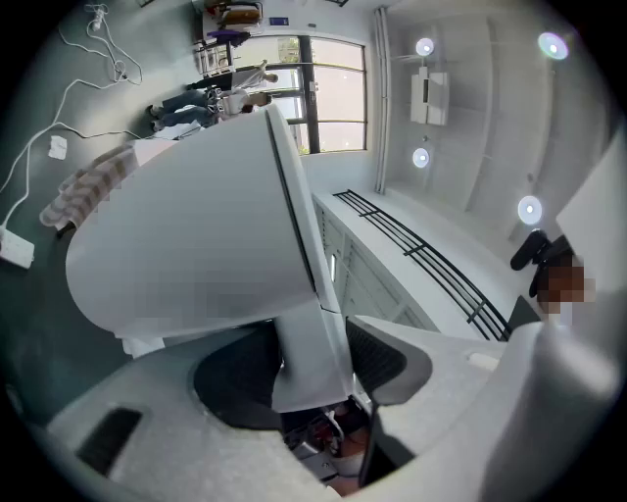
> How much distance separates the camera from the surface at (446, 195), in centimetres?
approximately 355.0 centimetres
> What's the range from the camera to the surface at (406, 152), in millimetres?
approximately 4250 millimetres
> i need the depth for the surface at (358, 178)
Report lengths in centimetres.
approximately 472.2 centimetres
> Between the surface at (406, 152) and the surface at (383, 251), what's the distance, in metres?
approximately 4.443 metres
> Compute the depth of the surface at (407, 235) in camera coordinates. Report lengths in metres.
approximately 2.915 metres
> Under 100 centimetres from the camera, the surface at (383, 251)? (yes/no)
no
